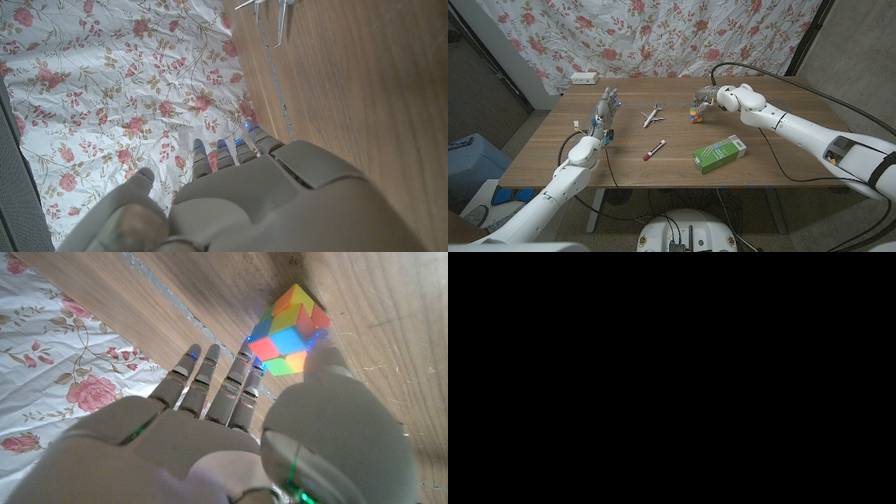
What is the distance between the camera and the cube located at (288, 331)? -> Looks like 10.8 cm.
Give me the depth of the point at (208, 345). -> About 28.0 cm from the camera.
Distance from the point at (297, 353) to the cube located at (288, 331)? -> roughly 2.0 cm
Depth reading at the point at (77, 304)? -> About 35.9 cm from the camera.
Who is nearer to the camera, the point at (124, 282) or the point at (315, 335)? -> I'd say the point at (315, 335).
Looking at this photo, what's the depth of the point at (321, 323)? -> Approximately 12.5 cm.
